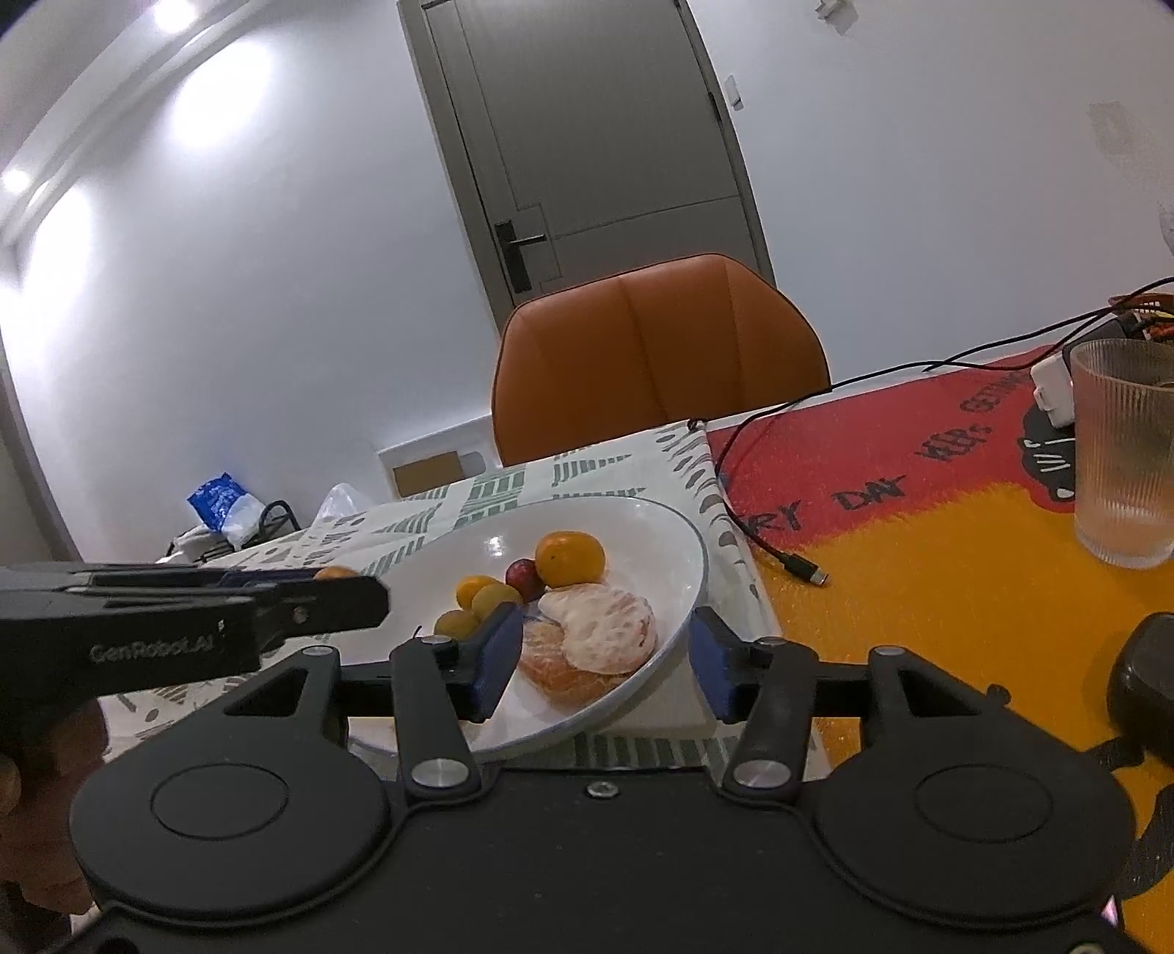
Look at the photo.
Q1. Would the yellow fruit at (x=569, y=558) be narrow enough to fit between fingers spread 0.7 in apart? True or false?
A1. False.

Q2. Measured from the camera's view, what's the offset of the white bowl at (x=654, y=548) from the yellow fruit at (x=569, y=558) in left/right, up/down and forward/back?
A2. 1.8 in to the right, 0.2 in up and 0.1 in back.

